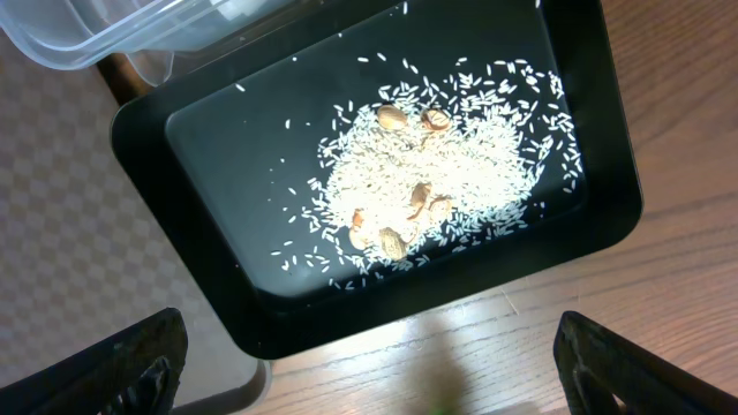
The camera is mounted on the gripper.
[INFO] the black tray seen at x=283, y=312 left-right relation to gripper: left
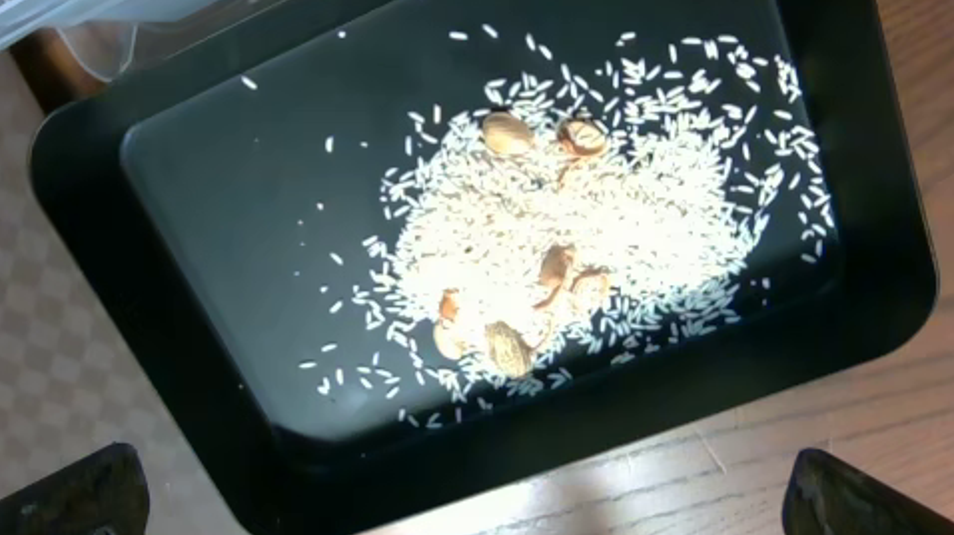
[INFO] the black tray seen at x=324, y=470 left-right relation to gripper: left
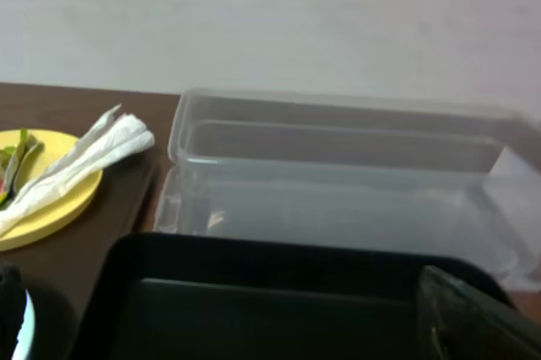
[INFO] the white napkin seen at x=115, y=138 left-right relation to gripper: left
